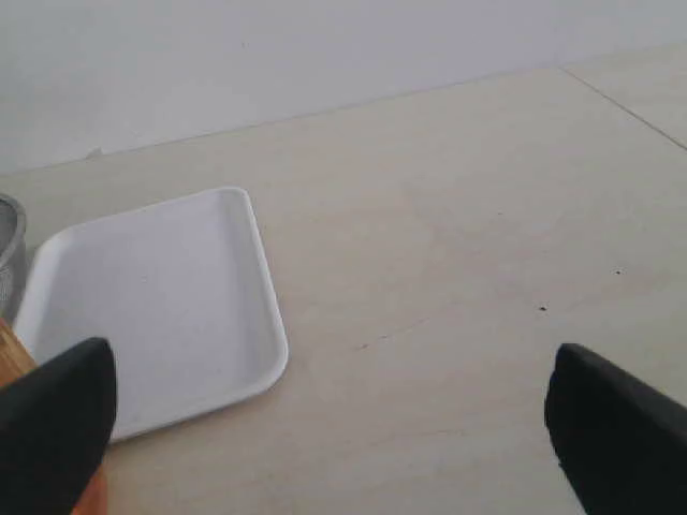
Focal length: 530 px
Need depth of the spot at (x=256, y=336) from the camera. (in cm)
Around 37.0 cm.
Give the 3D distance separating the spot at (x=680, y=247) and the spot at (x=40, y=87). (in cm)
I'd say 65.4 cm.
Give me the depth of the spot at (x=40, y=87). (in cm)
The depth is 61.1 cm.
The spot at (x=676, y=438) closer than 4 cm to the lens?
No
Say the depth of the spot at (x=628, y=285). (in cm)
Close to 35.8 cm.
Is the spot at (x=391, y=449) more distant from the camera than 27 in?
No
